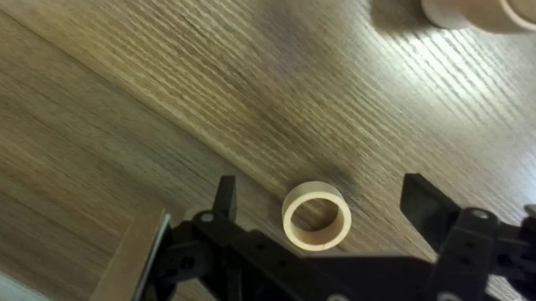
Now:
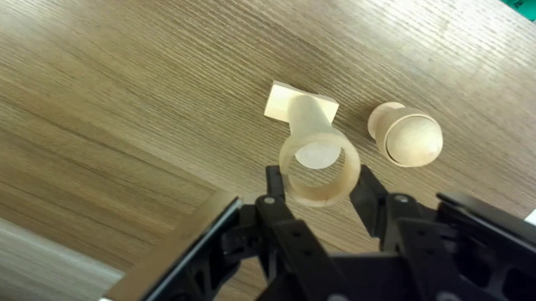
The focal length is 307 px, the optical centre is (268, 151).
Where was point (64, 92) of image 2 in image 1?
out of view
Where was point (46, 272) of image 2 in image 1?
out of view
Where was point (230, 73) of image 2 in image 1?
out of view
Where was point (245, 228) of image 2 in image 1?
on the gripper
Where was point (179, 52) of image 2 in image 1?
out of view
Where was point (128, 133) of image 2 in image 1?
out of view
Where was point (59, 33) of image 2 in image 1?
out of view
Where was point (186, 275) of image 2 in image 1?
on the gripper
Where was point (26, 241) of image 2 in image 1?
out of view
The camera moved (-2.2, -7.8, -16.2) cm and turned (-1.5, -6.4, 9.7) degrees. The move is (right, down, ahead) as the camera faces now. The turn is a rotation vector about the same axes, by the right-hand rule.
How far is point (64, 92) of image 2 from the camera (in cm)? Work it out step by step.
Match in image 1: out of view, so can't triangulate
Depth ≈ 31.1 cm
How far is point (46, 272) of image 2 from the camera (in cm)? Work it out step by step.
Match in image 1: out of view, so can't triangulate
Depth ≈ 37.7 cm
